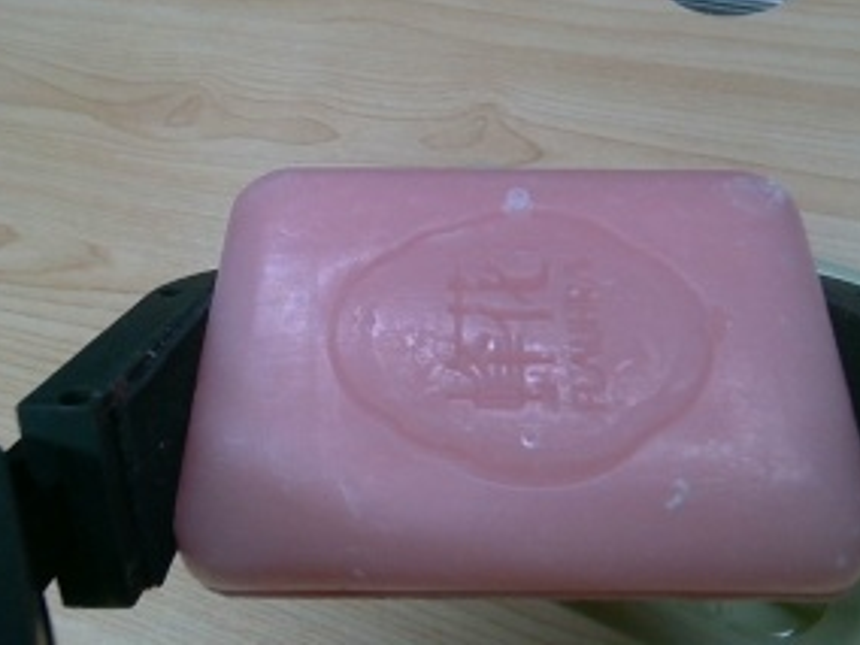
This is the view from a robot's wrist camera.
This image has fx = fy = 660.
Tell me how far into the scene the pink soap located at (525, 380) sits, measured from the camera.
7.4 cm
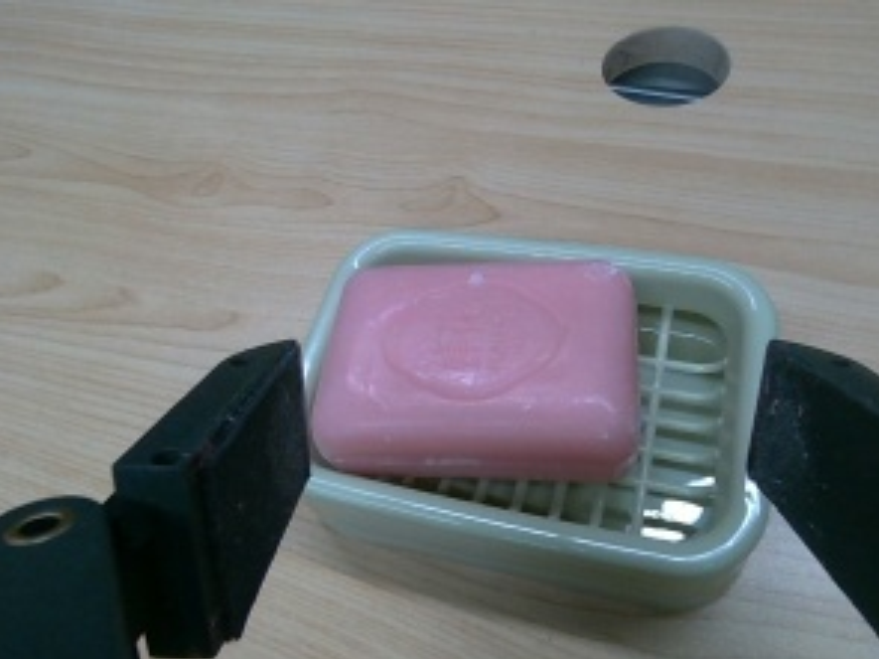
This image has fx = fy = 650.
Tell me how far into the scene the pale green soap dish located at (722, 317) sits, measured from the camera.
17.1 cm
